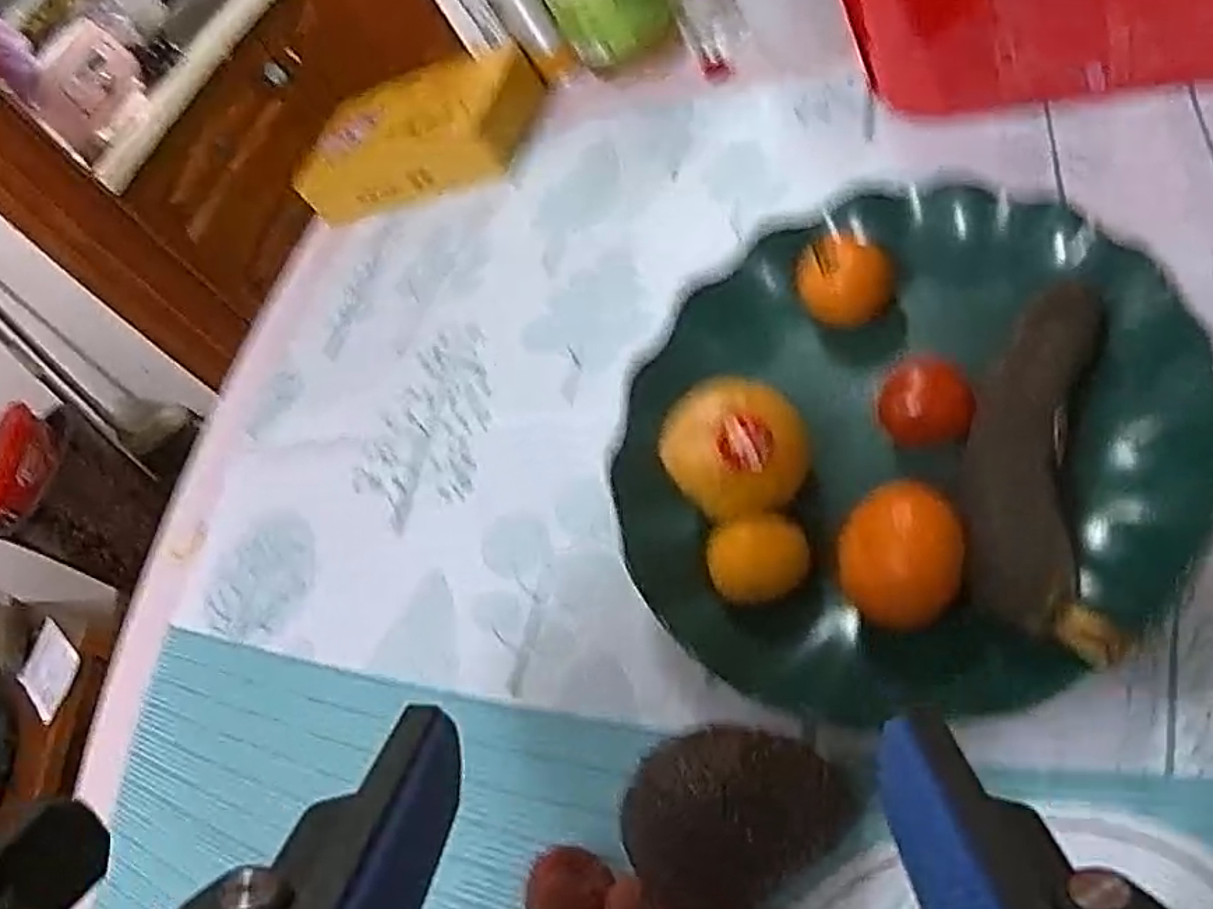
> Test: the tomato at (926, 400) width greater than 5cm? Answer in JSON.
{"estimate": false}
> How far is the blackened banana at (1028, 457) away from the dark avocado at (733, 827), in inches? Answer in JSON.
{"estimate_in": 6.0}
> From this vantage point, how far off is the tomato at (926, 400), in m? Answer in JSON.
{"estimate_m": 0.297}
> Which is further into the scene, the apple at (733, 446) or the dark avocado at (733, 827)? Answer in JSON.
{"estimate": "apple"}
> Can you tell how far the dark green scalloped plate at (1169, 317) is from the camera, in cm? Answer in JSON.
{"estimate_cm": 27.9}
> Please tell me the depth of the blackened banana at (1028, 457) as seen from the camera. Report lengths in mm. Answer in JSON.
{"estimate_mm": 267}
